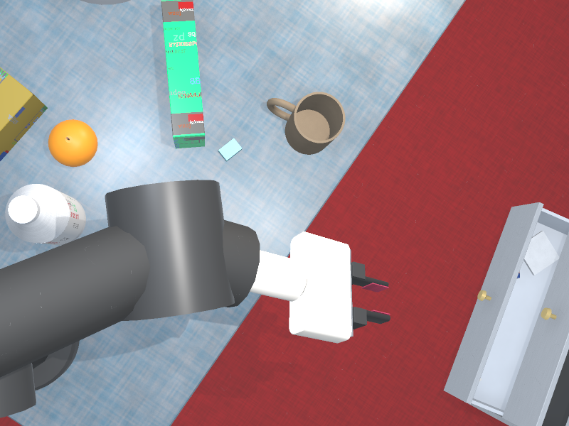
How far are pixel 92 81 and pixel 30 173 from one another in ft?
0.499

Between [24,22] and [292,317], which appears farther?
[24,22]

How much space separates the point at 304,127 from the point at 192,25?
210 millimetres

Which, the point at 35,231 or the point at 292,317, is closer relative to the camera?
the point at 292,317

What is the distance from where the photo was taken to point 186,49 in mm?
850

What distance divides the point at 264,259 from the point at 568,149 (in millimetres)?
1597

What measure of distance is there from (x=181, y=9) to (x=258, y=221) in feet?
0.986

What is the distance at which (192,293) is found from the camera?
1.788 feet

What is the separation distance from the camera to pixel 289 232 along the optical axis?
939mm

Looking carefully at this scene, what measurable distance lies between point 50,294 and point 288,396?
1.385 meters

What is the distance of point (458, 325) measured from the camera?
1877 millimetres

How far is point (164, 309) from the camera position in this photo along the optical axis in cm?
53.9

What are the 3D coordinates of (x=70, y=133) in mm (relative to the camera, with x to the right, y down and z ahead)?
(-274, -103, 856)

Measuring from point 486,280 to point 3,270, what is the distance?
1.398m

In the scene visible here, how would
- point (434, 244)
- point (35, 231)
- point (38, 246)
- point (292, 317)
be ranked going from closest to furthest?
point (292, 317)
point (35, 231)
point (38, 246)
point (434, 244)

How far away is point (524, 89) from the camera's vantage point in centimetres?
195.1

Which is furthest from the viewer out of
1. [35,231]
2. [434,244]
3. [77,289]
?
[434,244]

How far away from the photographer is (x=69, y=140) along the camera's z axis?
2.803ft

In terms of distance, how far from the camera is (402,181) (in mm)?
1887

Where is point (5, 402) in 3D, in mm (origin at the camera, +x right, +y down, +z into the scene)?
(-273, 186, 654)

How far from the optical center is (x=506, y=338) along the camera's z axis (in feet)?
5.610

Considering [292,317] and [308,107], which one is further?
[308,107]

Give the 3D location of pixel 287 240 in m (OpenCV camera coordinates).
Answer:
(0.004, 0.038, 0.938)
